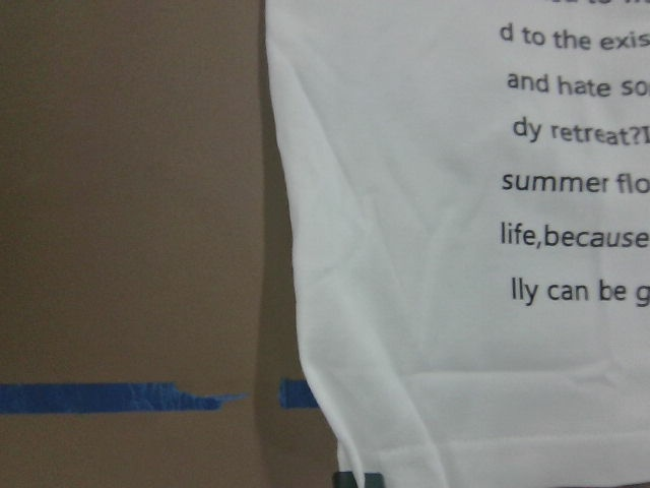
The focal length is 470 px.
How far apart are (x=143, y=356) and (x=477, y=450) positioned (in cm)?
12.8

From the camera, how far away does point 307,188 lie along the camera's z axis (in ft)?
0.584

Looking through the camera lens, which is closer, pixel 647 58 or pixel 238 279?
pixel 238 279

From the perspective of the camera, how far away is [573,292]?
193 mm

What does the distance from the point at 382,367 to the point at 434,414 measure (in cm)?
2.8

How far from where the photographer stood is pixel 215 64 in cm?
18.1

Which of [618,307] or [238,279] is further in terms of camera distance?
[618,307]

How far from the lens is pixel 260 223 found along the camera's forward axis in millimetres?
177

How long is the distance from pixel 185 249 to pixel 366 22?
116 millimetres

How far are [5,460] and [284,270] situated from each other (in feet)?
0.362

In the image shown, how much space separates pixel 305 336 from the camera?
166 millimetres

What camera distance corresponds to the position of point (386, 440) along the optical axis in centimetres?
16.7

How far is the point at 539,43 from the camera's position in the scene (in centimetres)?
20.3

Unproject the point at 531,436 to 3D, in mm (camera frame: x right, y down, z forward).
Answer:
(80, 74, 183)

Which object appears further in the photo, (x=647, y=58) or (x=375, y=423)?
(x=647, y=58)

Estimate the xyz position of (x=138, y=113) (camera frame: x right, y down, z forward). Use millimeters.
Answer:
(-69, -49, 174)

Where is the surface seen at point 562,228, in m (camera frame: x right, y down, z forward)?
(0.098, -0.008, 0.196)

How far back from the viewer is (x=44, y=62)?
0.171m

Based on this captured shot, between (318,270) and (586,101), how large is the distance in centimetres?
13.8

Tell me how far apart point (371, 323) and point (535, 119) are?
110mm

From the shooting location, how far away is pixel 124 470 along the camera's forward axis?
0.158 metres
